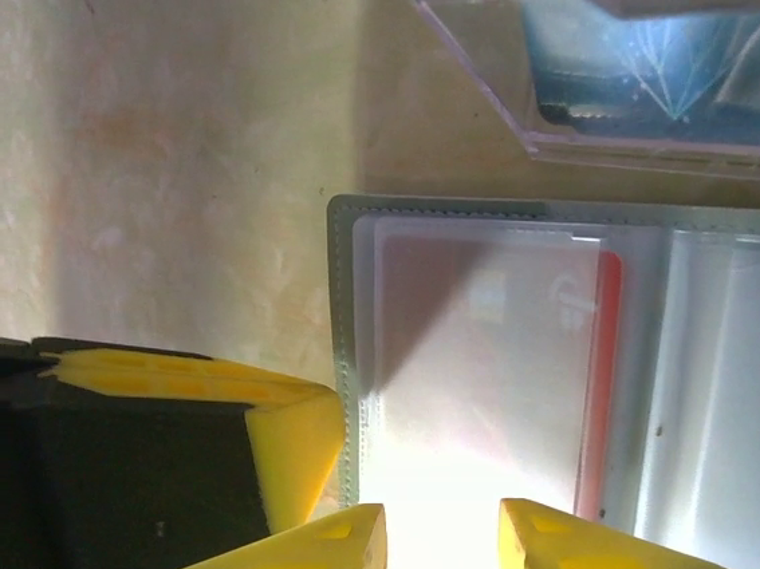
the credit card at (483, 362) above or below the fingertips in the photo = above
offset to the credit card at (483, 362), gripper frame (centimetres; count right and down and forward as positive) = 1.0, -1.4, 3.5
